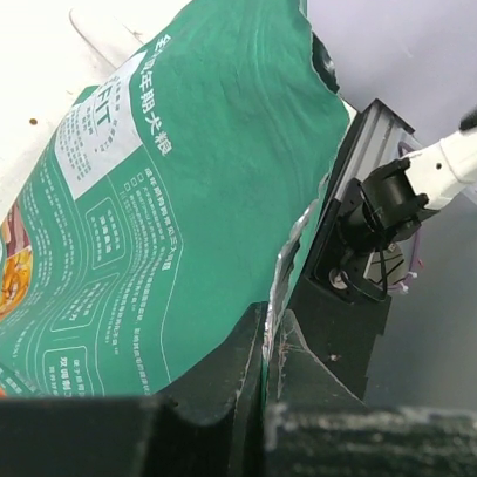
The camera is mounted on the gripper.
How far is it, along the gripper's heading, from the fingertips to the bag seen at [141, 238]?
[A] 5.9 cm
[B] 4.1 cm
B
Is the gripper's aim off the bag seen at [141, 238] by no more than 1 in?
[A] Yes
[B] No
B
